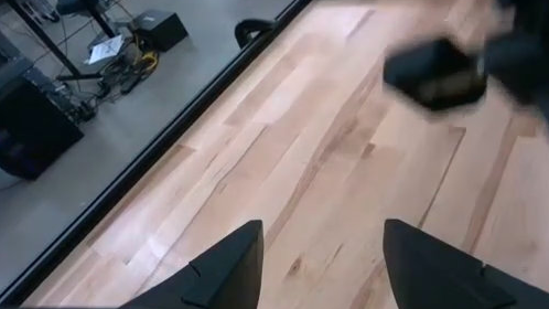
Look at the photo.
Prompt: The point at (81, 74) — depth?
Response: 125.8 in

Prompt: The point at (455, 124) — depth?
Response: 13.8 in

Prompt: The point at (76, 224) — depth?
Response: 17.6 in

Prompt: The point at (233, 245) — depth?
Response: 3.3 in

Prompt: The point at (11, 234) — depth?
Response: 85.8 in

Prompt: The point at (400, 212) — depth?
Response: 12.1 in

